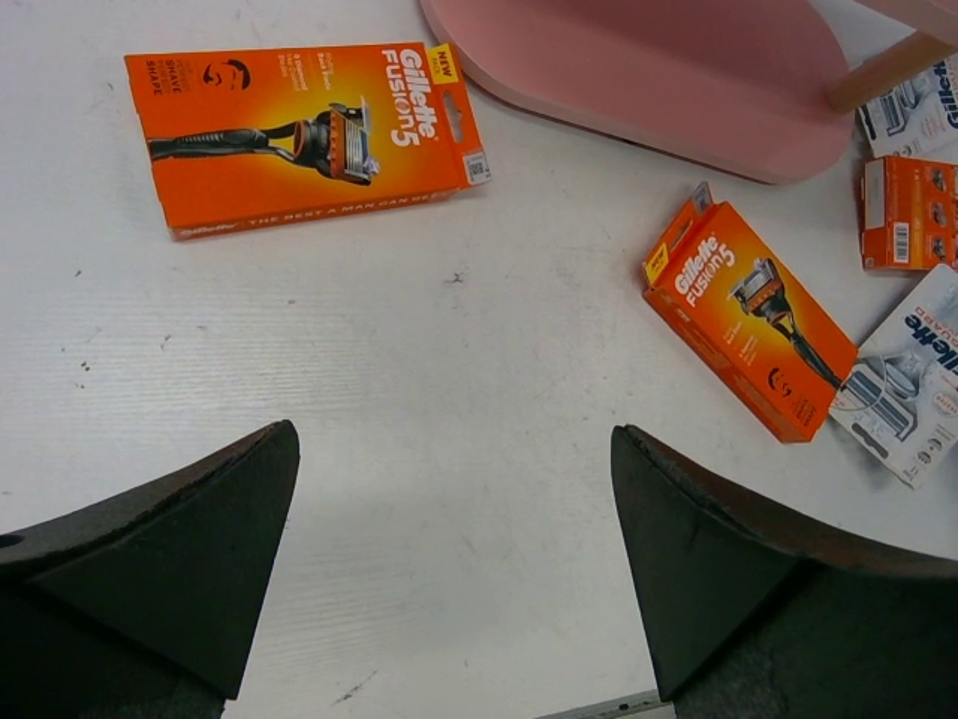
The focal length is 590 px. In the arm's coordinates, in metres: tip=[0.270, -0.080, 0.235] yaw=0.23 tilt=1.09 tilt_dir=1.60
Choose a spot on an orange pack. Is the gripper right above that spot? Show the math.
Orange pack: pixel (264, 138)
Going straight down, the gripper lands at: (341, 452)
Offset right in the image ≈ -0.057 m
Offset up in the image ≈ 0.177 m
Image right, in the arm's axes = (cos(yaw), sin(yaw)) = (cos(0.23), sin(0.23)) = (0.974, 0.228)
Image up, in the arm's axes = (-sin(yaw), cos(yaw)) = (-0.228, 0.974)
Move = offset right · image right + offset up · image up = -0.057 · (0.974, 0.228) + 0.177 · (-0.228, 0.974) = (-0.096, 0.159) m
Target = tip + move = (0.270, -0.080) + (-0.096, 0.159) = (0.174, 0.079) m
Distance to move = √((-0.096)² + 0.159²) = 0.186 m
Lined up (within 0.02 m)? 0.186 ≥ 0.02, so no
